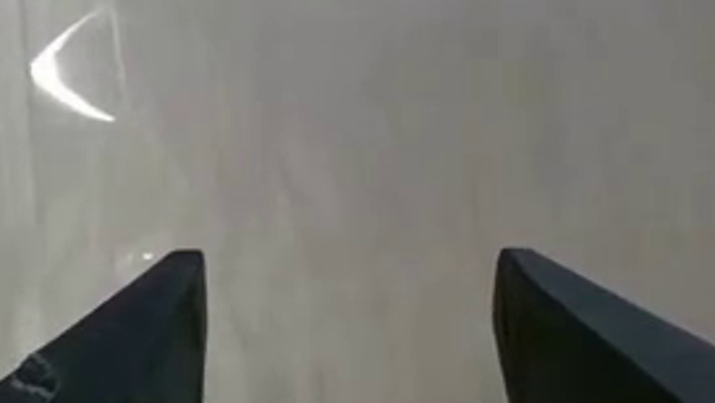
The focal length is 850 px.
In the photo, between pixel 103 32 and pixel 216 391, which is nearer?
pixel 216 391

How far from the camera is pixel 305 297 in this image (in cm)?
17.3

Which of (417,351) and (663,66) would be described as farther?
(663,66)

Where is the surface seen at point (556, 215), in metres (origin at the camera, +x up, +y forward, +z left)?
(-0.003, 0.186, -0.042)

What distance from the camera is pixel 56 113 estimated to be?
0.614 ft

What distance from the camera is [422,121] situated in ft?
0.639

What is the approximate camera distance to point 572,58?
8.15 inches

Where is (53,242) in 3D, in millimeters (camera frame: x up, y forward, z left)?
(-8, 173, 62)

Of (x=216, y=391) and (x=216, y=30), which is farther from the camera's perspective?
(x=216, y=30)

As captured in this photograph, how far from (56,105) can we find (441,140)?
0.087m

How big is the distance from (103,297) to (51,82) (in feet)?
0.180

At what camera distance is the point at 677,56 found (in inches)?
8.27

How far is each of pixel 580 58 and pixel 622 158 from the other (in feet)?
0.091

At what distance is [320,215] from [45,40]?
79mm

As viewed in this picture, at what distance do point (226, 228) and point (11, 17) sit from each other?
0.255 ft

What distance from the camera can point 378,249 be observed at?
0.179 m

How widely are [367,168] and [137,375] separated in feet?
0.394

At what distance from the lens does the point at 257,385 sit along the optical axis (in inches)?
6.45

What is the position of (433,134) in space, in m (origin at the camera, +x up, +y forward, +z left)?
(0.015, 0.193, -0.017)

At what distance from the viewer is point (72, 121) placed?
18.7 cm

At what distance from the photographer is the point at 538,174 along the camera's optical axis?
0.626 ft
